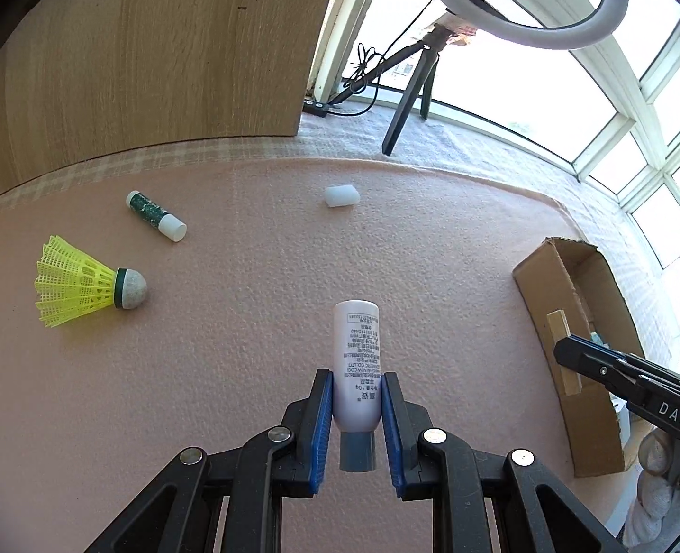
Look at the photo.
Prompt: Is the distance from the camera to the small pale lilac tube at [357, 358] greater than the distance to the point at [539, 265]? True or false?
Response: false

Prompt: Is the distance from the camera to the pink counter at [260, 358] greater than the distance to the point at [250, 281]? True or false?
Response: false

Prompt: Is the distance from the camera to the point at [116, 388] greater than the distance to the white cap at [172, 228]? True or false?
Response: false

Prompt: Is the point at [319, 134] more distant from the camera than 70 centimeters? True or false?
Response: false

